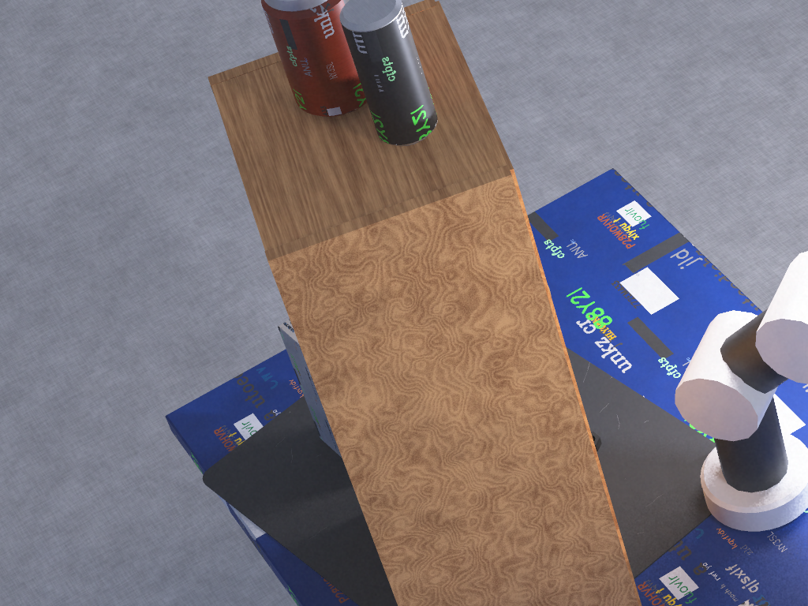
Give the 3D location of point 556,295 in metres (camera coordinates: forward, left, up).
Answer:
(3.220, -0.165, 0.008)

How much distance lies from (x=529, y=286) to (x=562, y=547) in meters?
0.321

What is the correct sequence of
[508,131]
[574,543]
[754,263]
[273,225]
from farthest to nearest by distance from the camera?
[508,131]
[754,263]
[574,543]
[273,225]

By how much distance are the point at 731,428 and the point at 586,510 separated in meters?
0.176

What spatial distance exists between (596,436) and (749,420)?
0.898ft

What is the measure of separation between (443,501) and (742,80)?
195.7 cm

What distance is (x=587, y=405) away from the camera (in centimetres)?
308.6

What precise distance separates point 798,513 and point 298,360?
53.1 cm

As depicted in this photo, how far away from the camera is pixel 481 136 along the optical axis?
2.514 meters

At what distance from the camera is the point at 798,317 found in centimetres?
266.7

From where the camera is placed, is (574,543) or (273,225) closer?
(273,225)

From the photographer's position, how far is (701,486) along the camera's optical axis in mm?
2928

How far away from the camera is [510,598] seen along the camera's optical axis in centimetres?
278.8

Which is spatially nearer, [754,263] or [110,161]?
[754,263]

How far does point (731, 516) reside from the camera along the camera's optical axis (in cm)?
289.7

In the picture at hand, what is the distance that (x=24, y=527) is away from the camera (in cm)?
419.8

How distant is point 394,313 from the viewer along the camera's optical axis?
2534 millimetres

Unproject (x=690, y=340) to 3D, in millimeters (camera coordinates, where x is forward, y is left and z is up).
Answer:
(3121, -299, -39)

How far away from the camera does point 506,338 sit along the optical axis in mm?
2581

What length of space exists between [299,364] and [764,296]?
1.276m

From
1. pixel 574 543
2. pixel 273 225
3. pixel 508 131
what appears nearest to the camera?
pixel 273 225

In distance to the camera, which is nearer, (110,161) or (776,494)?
(776,494)

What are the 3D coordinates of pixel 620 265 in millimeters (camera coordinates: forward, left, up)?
(3229, -234, 41)
